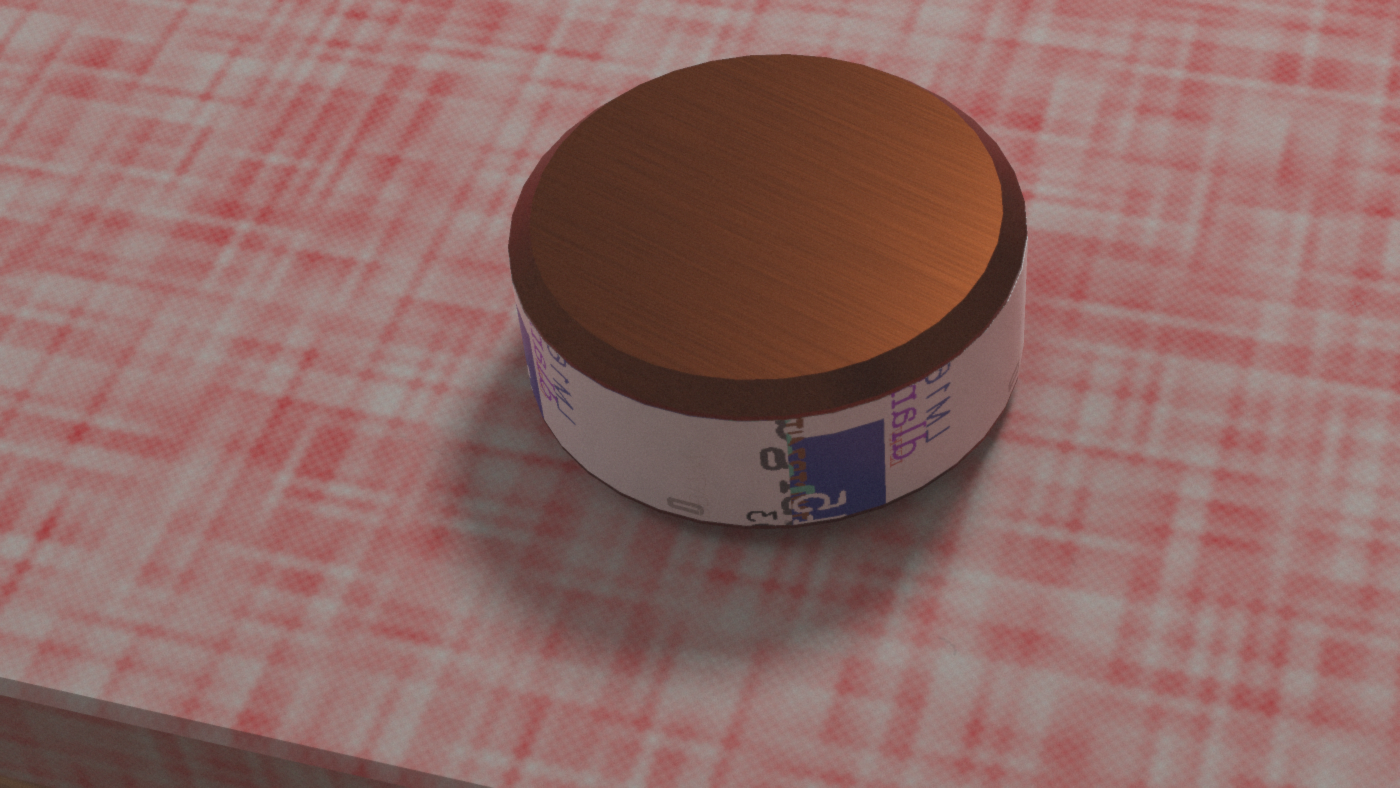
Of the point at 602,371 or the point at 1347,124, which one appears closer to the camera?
the point at 602,371

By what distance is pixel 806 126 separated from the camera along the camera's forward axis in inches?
15.88

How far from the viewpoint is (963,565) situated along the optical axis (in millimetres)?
382

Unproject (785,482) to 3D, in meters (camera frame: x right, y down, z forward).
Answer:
(0.013, 0.014, 0.376)

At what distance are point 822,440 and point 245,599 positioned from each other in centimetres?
9.8

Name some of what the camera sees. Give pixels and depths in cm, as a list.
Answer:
- can (771, 290): 37.8 cm

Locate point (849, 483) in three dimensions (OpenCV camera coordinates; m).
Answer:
(0.024, 0.014, 0.379)

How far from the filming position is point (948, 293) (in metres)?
0.374

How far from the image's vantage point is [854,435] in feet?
1.218

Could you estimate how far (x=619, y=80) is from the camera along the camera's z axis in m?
0.469

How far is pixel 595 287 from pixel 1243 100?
0.472ft

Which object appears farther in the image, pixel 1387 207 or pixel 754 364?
pixel 1387 207

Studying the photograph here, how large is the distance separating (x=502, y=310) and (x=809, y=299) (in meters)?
0.074

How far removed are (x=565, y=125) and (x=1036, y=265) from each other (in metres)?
0.097

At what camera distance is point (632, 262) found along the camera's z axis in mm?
384

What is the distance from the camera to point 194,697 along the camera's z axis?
0.376 metres

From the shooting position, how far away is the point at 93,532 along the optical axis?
400mm

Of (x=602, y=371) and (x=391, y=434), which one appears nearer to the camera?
(x=602, y=371)
